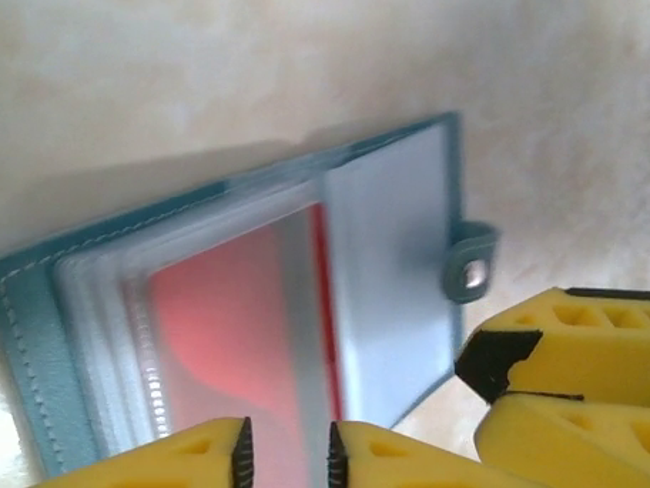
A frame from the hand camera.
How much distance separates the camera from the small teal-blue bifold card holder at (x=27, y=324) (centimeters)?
Approximately 10.3 centimeters
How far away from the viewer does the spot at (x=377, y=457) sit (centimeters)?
Approximately 7.6 centimeters
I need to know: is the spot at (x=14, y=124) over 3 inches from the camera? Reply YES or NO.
YES
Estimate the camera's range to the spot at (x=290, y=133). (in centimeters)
Approximately 14.9 centimeters
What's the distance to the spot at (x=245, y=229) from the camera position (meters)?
Approximately 0.125 meters
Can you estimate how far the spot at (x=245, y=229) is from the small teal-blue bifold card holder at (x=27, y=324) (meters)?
Approximately 0.049 meters
